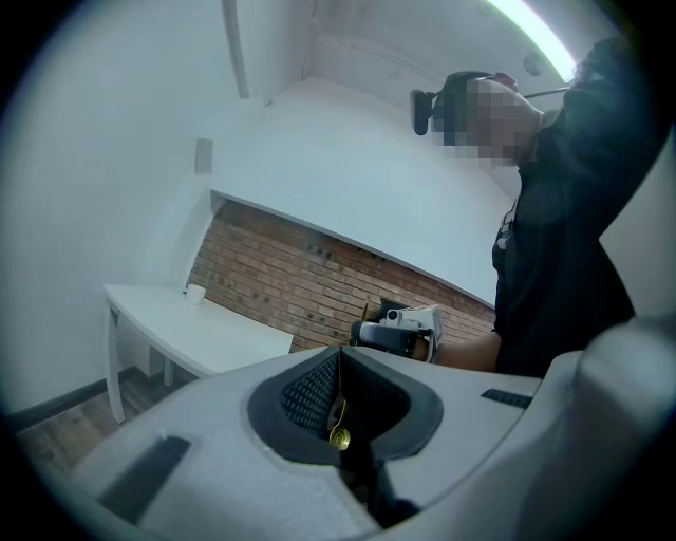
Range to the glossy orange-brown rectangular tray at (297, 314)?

I don't see any glossy orange-brown rectangular tray in this image.

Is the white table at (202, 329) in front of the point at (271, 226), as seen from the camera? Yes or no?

yes

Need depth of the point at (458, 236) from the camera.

The point at (458, 236) sits 113.0 cm from the camera.

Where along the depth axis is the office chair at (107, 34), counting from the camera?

I can't spot any office chair.

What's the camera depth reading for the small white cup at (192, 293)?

Along the camera's viewing axis, the small white cup at (192, 293) is 67.4 cm out.

